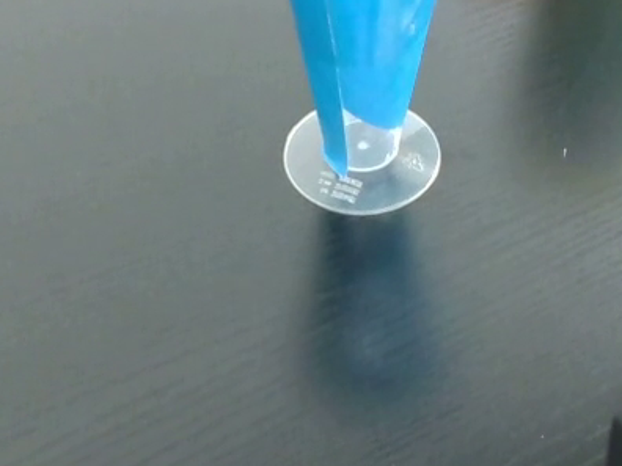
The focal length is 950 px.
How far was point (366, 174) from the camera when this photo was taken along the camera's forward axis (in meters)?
0.31

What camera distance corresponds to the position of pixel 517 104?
13.30 inches

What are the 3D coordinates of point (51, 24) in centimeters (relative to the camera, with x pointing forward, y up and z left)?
(38.1, 8.3, 10.3)

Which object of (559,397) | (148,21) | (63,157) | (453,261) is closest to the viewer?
(559,397)

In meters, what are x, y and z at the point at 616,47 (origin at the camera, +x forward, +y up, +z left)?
(0.356, 0.069, -0.113)

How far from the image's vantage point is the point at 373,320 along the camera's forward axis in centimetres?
27.9

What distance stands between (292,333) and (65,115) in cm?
12.9

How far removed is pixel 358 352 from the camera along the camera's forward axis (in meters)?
0.27

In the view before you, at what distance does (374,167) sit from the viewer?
1.028 feet

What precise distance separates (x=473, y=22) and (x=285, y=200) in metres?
0.12

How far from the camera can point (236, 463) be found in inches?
9.85

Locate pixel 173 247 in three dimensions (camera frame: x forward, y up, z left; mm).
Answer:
(301, -4, 43)

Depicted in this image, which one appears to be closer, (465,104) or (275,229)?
(275,229)

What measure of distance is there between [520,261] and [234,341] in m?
0.09

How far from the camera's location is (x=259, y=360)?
271 millimetres

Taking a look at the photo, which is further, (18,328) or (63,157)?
(63,157)

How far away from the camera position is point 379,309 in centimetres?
28.1

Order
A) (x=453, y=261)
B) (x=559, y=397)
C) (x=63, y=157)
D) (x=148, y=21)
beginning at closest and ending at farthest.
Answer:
(x=559, y=397) < (x=453, y=261) < (x=63, y=157) < (x=148, y=21)

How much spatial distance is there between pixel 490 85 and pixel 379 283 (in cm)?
10.0

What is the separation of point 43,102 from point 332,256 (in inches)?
5.10

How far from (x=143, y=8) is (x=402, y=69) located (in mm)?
150

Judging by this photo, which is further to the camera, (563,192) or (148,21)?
(148,21)

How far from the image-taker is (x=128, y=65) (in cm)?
36.2
